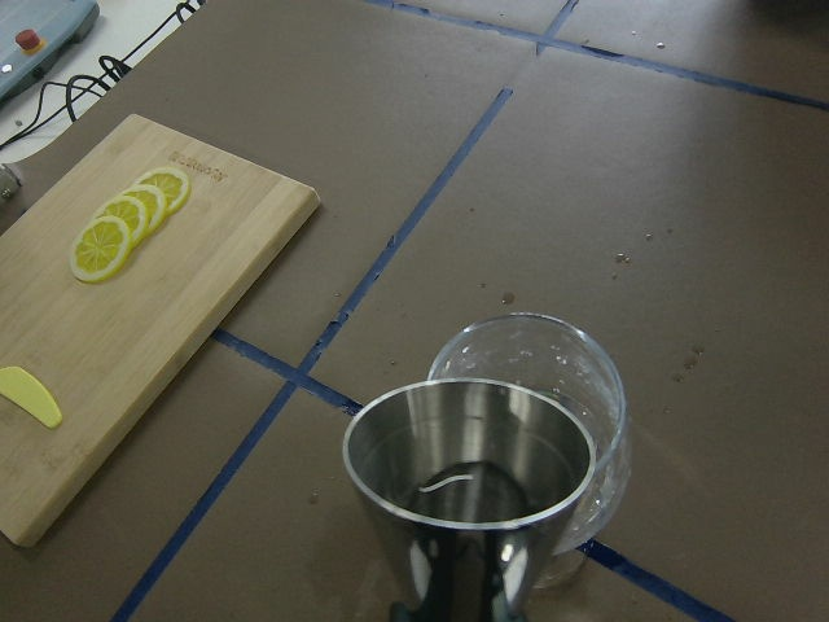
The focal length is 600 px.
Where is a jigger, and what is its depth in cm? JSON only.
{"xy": [470, 472], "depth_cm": 19.9}
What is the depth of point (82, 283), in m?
0.49
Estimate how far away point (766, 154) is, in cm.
45.8
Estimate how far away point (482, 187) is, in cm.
49.0
